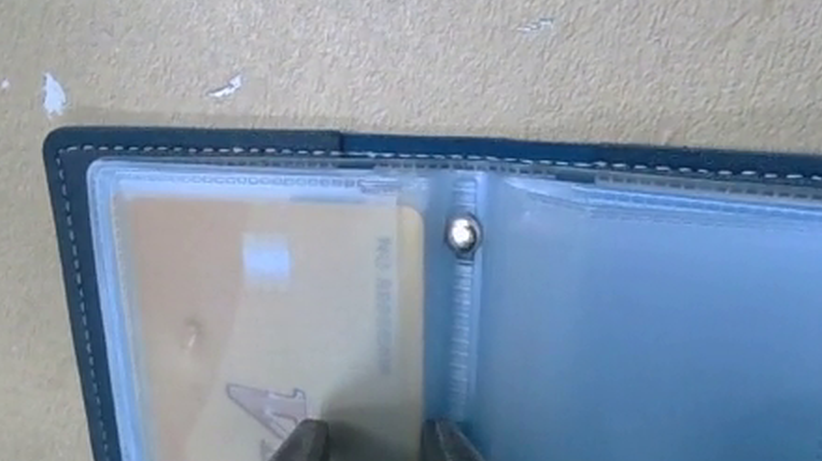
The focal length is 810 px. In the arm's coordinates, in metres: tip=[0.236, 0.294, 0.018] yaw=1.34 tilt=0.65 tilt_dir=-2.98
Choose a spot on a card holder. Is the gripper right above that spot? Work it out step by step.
Card holder: at (697, 325)
Going straight down, the gripper lands at: (381, 428)
Error right in the picture ≈ 0.053 m
Error up in the picture ≈ 0.025 m
Picture right, in the arm's axes = (cos(yaw), sin(yaw)) = (cos(1.34), sin(1.34)) = (0.229, 0.973)
Picture up, in the arm's axes = (-sin(yaw), cos(yaw)) = (-0.973, 0.229)
Move = error right × picture right + error up × picture up = 0.053 × (0.229, 0.973) + 0.025 × (-0.973, 0.229) = (-0.012, 0.057) m
Target = tip + move = (0.236, 0.294) + (-0.012, 0.057) = (0.224, 0.351) m
Distance to move = √((-0.012)² + 0.057²) = 0.058 m
Lined up (within 0.02 m)? 0.058 ≥ 0.02, so no
